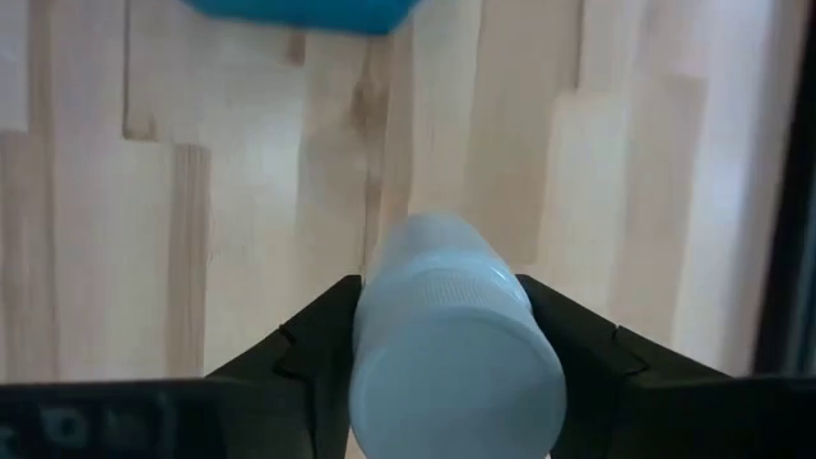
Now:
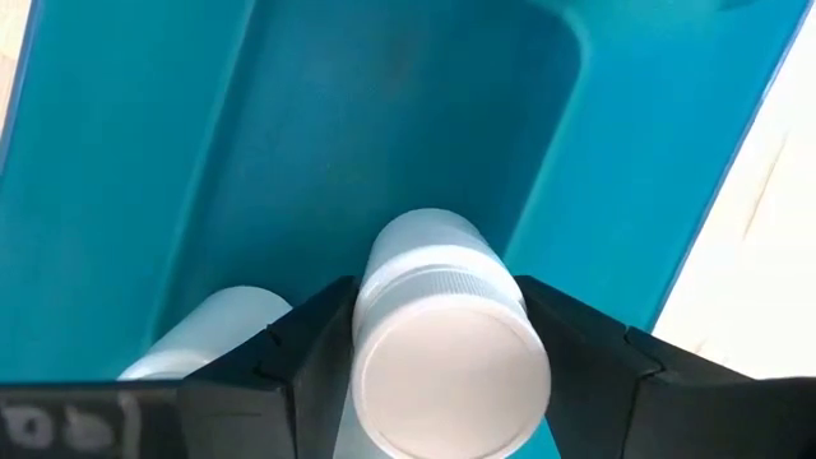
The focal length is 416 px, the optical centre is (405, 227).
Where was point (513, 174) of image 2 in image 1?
out of view
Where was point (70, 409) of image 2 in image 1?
on the gripper
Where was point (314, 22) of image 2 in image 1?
out of view
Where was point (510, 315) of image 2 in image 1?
moved
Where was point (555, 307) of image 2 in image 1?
on the gripper
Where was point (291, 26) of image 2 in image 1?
out of view
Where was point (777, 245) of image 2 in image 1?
out of view
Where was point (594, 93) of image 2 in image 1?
out of view
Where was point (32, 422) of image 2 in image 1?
on the gripper
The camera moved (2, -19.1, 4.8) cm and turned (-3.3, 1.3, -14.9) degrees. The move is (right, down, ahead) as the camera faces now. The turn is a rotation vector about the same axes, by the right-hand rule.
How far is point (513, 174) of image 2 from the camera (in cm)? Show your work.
In image 1: out of view, so can't triangulate
Depth by eye ≈ 14.3 cm
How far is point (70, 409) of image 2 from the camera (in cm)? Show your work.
In image 1: it moves with the camera, so can't triangulate
Depth by eye ≈ 3.2 cm
